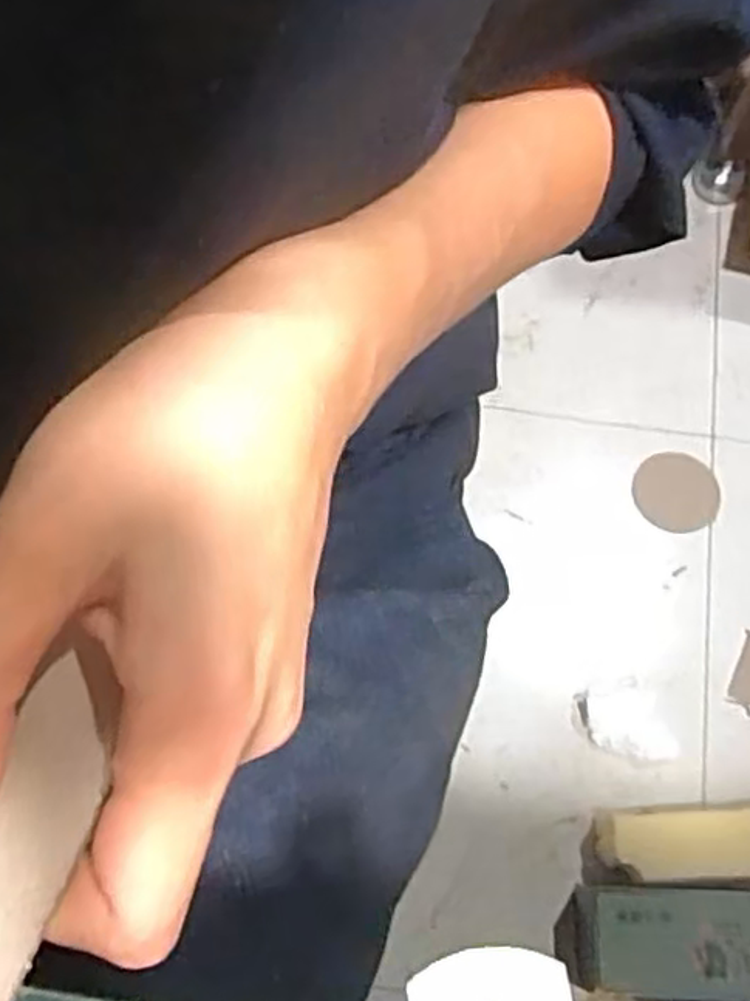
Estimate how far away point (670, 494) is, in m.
1.03
